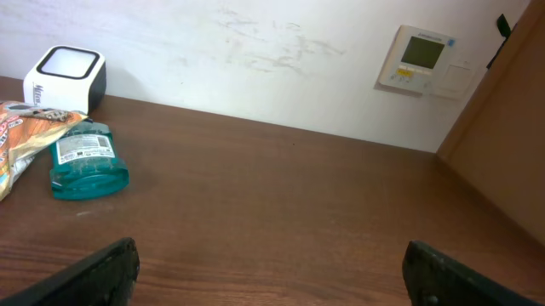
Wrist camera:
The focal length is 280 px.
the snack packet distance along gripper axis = 22.2 cm.
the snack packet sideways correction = 27.2 cm left.
